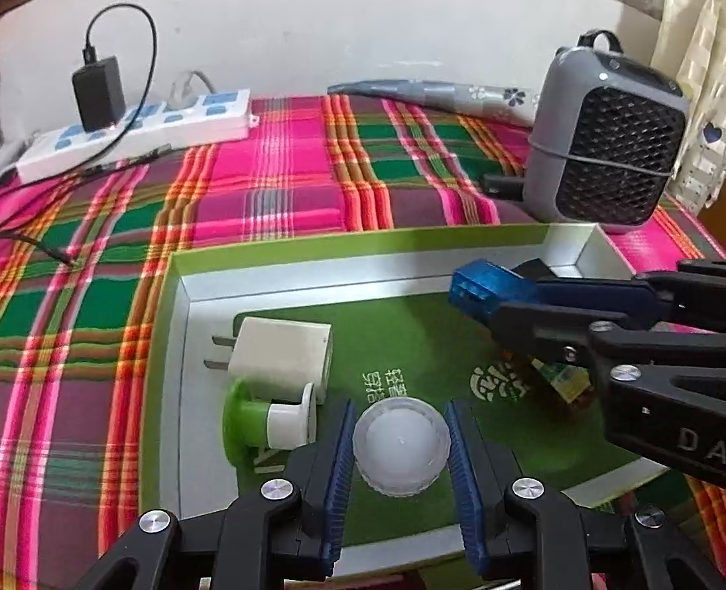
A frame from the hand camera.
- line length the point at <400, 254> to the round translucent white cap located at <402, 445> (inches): 4.7
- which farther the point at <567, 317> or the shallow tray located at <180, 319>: shallow tray located at <180, 319>
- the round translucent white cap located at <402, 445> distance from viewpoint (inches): 4.1
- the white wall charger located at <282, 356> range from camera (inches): 6.3
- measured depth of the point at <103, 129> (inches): 12.3
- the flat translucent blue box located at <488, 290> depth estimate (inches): 5.9
